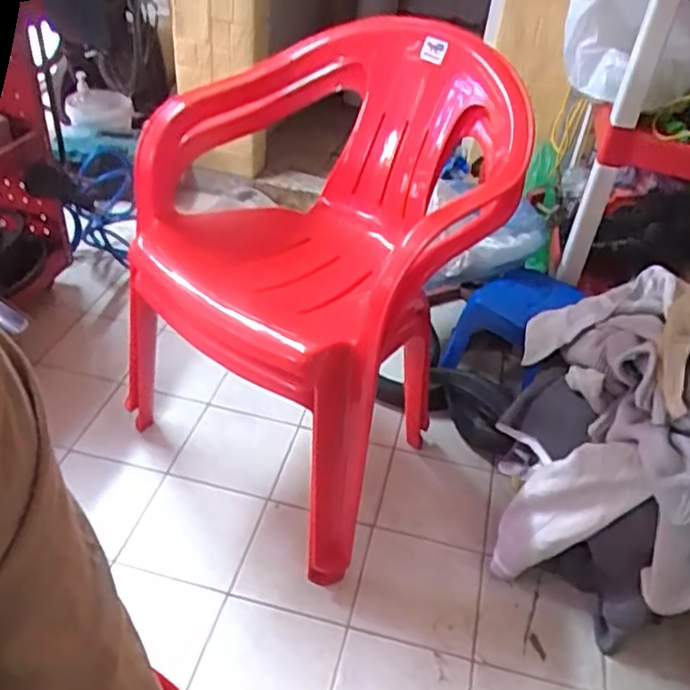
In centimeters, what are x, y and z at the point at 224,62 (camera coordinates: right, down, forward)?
(-28.1, -65.7, 158.8)

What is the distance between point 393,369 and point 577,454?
0.451 m

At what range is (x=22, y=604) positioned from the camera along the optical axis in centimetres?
29.2

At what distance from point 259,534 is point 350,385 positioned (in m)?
0.422

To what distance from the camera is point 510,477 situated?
1.224m

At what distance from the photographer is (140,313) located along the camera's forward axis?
1056 mm

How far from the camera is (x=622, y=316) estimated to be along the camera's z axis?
1046 millimetres

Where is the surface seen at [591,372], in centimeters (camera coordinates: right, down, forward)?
(38.5, 4.2, 106.6)

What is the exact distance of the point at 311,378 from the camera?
86.8cm

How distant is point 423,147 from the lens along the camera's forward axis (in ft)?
3.753

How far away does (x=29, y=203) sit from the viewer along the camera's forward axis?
4.679 feet

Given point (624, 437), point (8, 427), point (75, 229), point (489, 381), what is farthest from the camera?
point (75, 229)

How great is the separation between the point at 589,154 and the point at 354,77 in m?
0.580

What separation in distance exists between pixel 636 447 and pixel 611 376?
0.367 feet

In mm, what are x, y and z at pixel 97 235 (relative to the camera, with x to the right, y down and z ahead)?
(-563, -249, 1554)

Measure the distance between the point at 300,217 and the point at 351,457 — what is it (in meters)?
0.409

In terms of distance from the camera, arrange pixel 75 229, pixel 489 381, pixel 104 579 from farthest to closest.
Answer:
pixel 75 229
pixel 489 381
pixel 104 579

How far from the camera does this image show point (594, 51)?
1154 mm

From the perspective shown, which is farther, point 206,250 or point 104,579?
point 206,250

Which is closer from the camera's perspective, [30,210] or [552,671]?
[552,671]

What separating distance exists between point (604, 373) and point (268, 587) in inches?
24.59

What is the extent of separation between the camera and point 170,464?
122.6 cm
